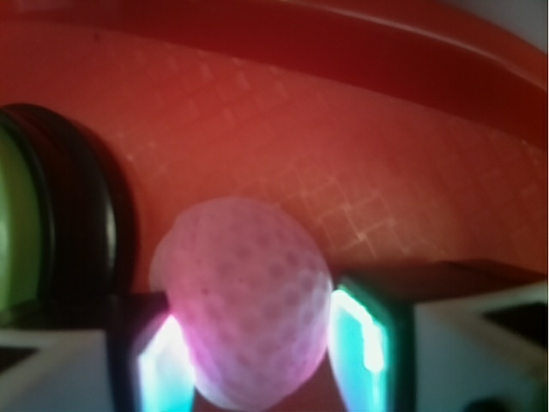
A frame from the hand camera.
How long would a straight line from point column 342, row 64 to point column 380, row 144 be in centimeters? About 2.7cm
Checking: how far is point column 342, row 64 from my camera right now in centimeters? About 8.3cm
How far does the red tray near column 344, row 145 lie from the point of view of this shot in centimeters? About 8.2cm
